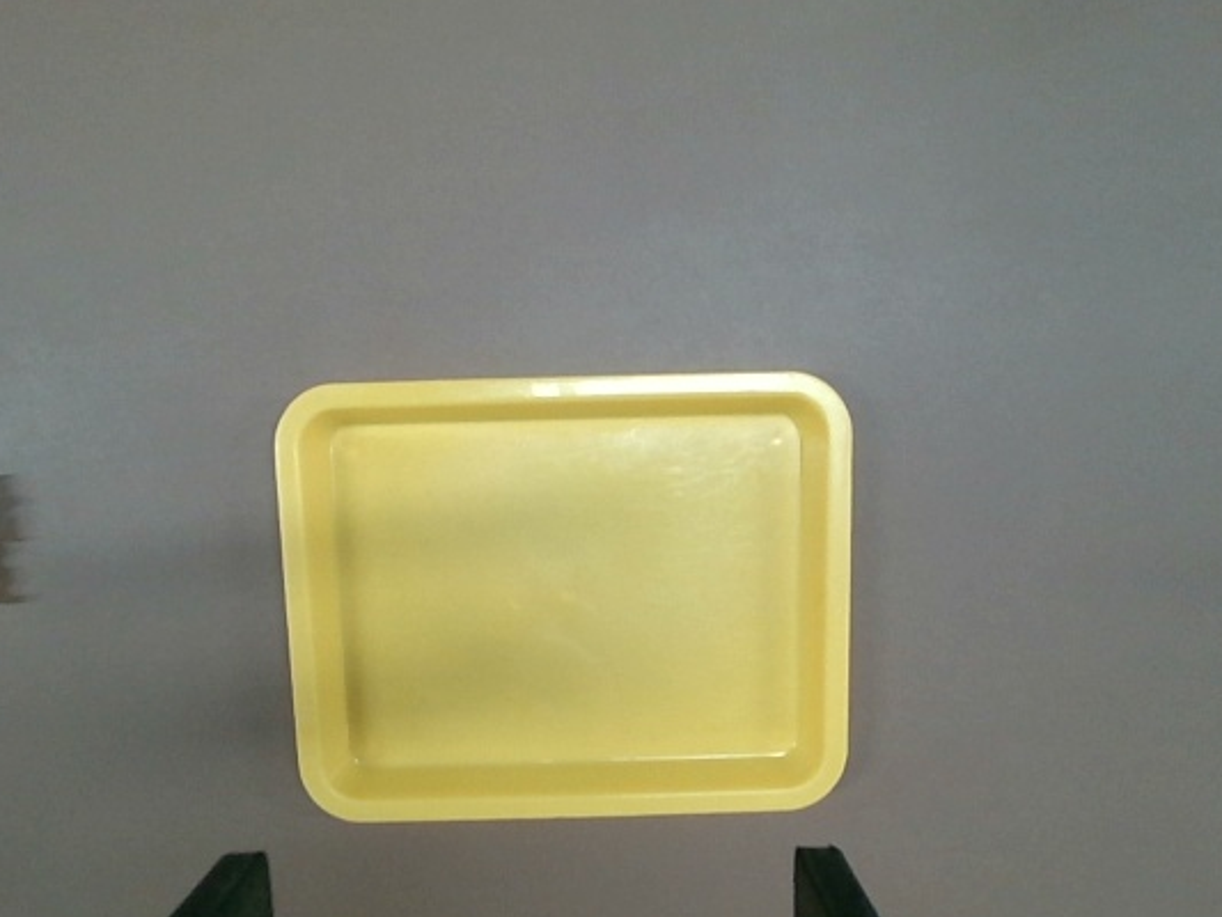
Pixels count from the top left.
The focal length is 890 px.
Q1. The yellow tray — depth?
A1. ~52 centimeters

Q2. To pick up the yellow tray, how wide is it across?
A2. ~33 centimeters

